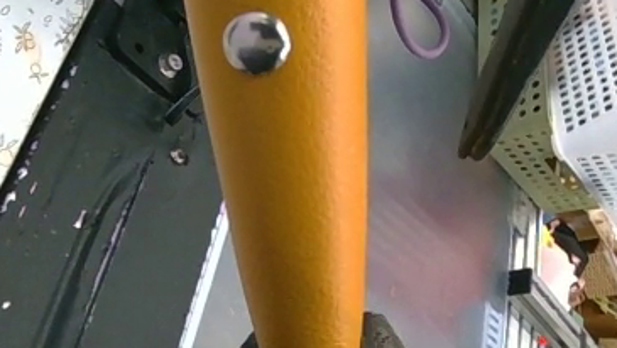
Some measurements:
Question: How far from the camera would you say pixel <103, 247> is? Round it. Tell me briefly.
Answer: From the lens, pixel <103, 247> is about 38 cm away.

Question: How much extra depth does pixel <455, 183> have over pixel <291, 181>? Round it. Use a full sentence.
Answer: The distance from the camera to pixel <455, 183> minus the distance to pixel <291, 181> comes out to 63 cm.

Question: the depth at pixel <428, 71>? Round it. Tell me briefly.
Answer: The scene depth at pixel <428, 71> is 72 cm.

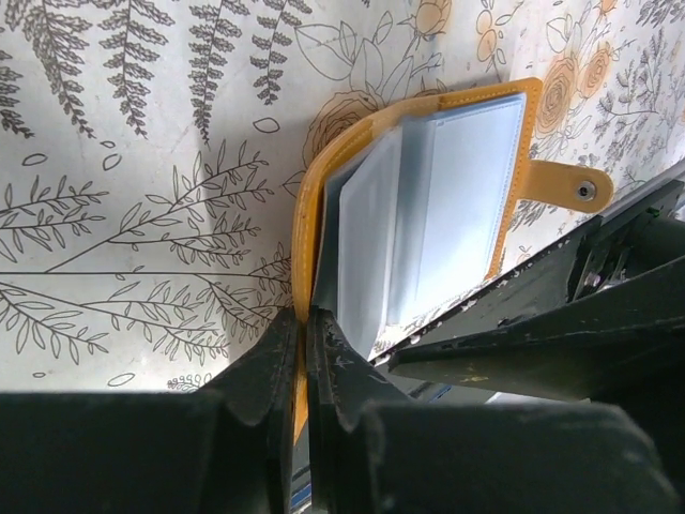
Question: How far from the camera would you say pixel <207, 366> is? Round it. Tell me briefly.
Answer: From the lens, pixel <207, 366> is about 16 cm away.

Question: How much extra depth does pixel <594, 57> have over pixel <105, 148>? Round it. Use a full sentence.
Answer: The distance from the camera to pixel <594, 57> minus the distance to pixel <105, 148> comes out to 15 cm.

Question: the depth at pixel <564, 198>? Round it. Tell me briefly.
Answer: The scene depth at pixel <564, 198> is 23 cm.

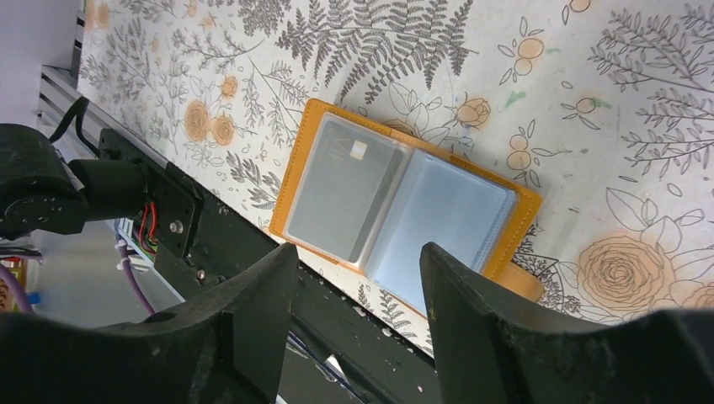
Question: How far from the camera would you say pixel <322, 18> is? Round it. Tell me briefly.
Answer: From the lens, pixel <322, 18> is about 27 cm away.

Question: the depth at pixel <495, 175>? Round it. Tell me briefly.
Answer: The scene depth at pixel <495, 175> is 21 cm.

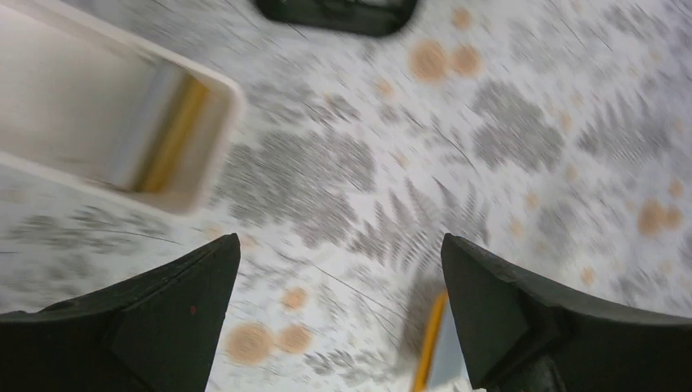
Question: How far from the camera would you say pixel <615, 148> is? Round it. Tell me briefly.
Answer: From the lens, pixel <615, 148> is about 41 cm away.

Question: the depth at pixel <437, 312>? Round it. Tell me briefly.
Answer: The scene depth at pixel <437, 312> is 33 cm.

